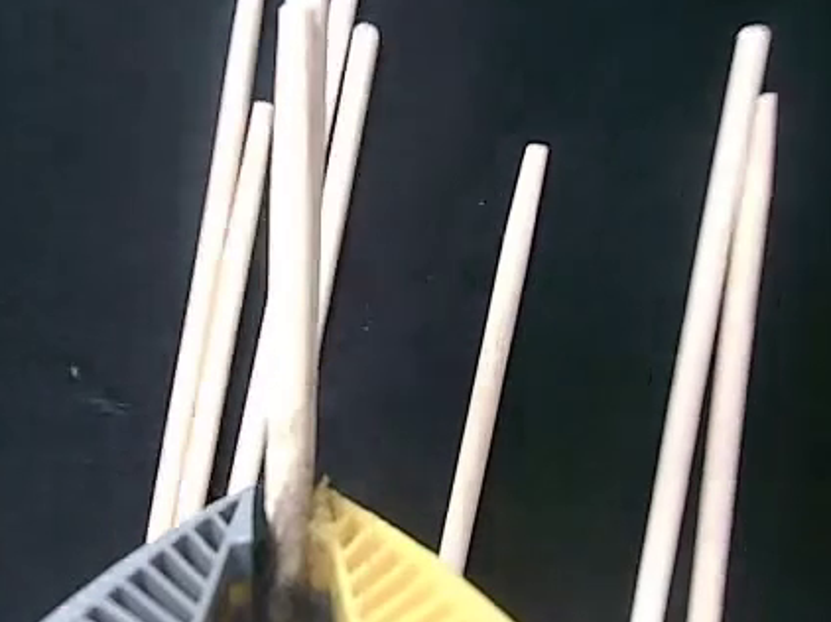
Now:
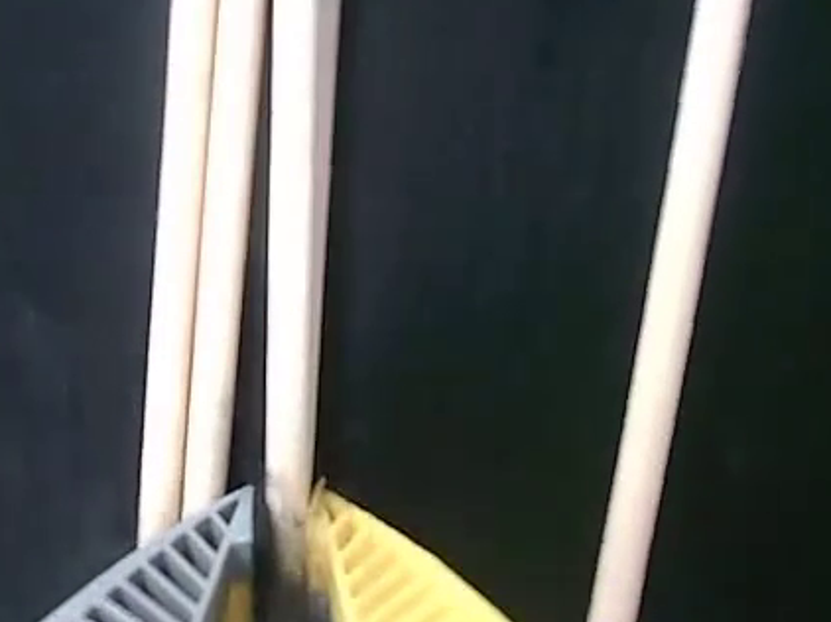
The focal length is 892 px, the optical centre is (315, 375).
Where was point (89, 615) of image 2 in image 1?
on the gripper
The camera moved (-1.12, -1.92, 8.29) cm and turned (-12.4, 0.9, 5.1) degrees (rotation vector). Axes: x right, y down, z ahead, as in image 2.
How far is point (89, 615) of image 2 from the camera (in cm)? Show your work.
In image 1: it moves with the camera, so can't triangulate
Estimated depth ≈ 10.1 cm
